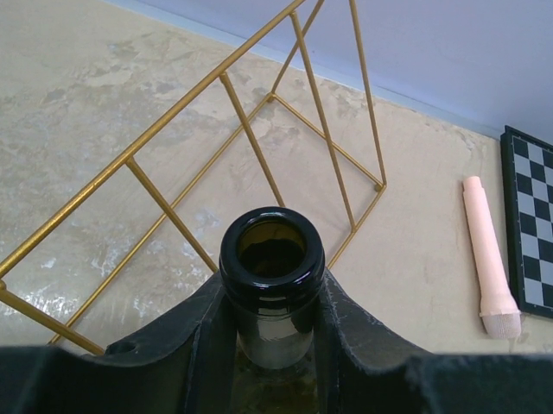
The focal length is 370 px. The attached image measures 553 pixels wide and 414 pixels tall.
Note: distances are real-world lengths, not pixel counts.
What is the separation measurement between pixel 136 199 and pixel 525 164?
61.0cm

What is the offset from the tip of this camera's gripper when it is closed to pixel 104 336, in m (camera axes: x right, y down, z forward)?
(-0.162, 0.097, 0.208)

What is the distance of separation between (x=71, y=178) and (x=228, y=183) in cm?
16.3

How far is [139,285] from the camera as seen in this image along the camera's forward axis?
1.244 feet

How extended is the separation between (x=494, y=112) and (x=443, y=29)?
217 millimetres

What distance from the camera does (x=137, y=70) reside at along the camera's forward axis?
45.1cm

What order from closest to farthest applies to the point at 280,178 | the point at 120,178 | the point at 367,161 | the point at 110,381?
the point at 110,381 < the point at 120,178 < the point at 280,178 < the point at 367,161

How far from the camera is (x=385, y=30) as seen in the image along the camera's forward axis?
501 millimetres

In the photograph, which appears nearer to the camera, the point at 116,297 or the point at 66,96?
the point at 116,297

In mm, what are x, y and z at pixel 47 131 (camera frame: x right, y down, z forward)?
(-238, -79, 397)

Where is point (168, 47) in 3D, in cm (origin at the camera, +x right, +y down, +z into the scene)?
(-13.6, -20.0, 47.3)

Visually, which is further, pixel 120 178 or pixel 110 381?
pixel 120 178

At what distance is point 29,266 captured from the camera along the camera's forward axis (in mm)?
355

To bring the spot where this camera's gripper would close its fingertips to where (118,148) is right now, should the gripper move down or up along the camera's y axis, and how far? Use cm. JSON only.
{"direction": "up", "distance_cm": 8.9}

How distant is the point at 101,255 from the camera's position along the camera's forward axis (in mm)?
377

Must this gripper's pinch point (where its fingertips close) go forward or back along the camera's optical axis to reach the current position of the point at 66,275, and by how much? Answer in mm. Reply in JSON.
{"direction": "forward", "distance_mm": 213}

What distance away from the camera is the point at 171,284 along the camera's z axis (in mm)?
389

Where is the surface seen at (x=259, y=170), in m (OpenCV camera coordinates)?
(-0.020, -0.045, 0.461)

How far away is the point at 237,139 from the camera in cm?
46.5

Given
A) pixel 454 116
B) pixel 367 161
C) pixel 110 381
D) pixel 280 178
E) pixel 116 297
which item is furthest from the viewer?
pixel 454 116

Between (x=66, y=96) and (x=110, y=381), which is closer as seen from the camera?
(x=110, y=381)

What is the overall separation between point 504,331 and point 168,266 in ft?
1.404

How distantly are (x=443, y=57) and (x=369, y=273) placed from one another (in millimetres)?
336

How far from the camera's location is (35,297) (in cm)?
34.9

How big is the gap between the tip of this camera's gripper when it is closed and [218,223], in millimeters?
283

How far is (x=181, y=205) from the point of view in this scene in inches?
16.45

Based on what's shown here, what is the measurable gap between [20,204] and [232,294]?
1.175 feet
